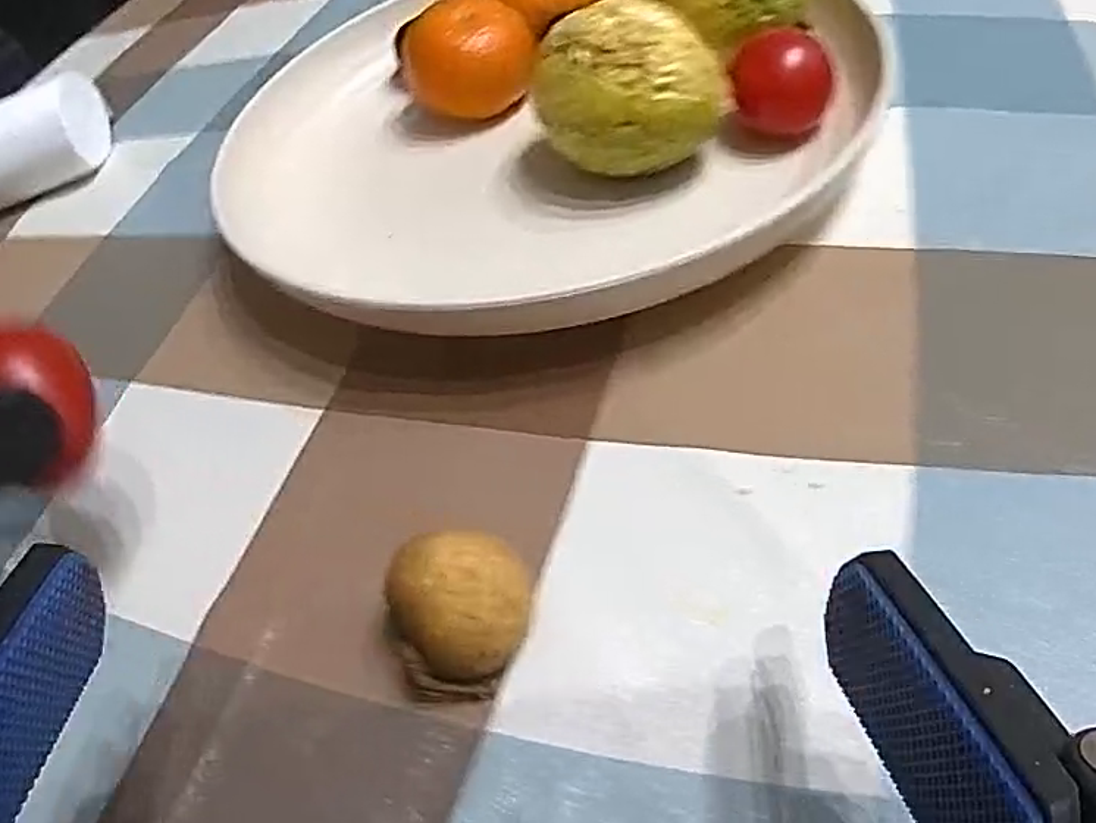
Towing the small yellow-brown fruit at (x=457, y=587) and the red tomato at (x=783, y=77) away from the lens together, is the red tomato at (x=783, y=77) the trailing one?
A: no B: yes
A
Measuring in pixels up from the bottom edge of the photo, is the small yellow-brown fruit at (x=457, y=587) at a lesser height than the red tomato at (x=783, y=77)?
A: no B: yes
B
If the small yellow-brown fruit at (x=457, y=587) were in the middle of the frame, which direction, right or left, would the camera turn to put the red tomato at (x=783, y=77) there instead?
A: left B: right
B
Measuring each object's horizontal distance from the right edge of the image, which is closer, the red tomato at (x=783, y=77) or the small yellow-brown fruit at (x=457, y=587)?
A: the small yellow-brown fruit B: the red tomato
B
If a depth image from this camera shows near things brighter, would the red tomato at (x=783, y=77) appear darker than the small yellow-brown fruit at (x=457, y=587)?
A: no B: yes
B
